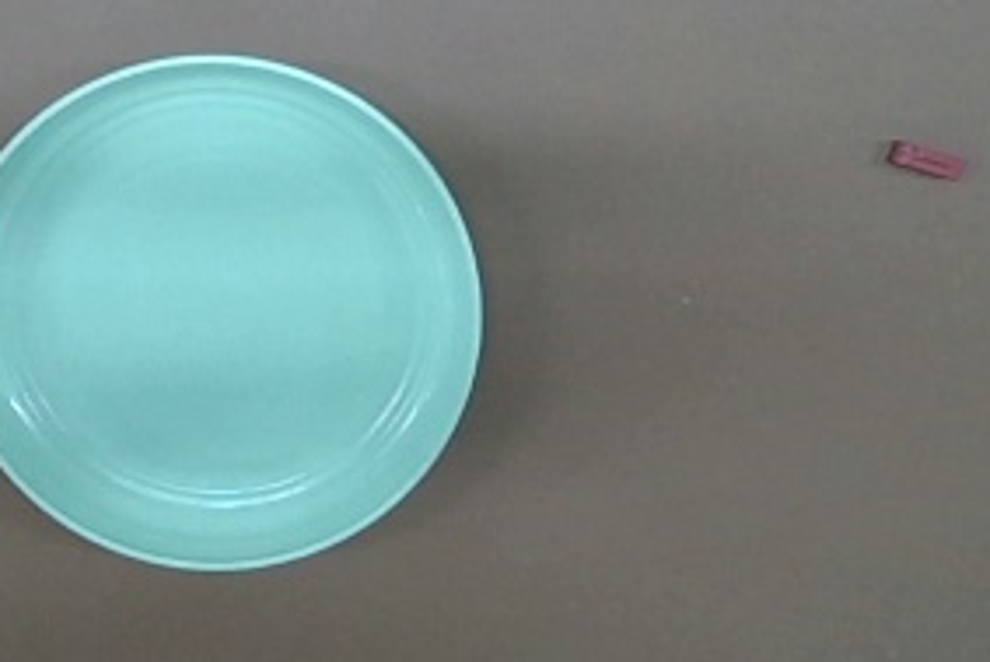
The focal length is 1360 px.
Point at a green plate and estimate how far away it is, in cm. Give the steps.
Pixel: (215, 306)
Endpoints: (213, 57), (213, 569)
Size in pixels = 569 - 57 = 512 px
True size ≈ 19.5 cm
Distance = focal length * true size / size in pixels = 1360 * 19.5 / 512 = 51.8 cm
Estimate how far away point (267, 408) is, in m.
0.524
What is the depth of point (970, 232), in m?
0.521
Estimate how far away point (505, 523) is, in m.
0.545
